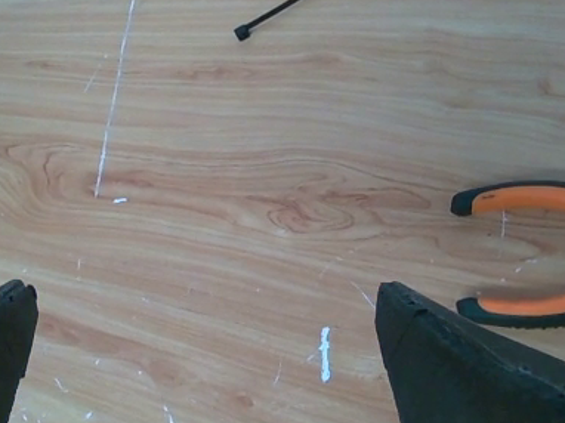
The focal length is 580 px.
the spot at column 124, row 124 z distance from camera: 37 cm
the spot at column 339, row 219 z distance from camera: 30 cm
the spot at column 232, row 185 z distance from camera: 33 cm
the spot at column 429, row 130 z distance from camera: 30 cm
the spot at column 416, row 184 z distance from camera: 30 cm
the spot at column 65, row 324 z distance from camera: 34 cm
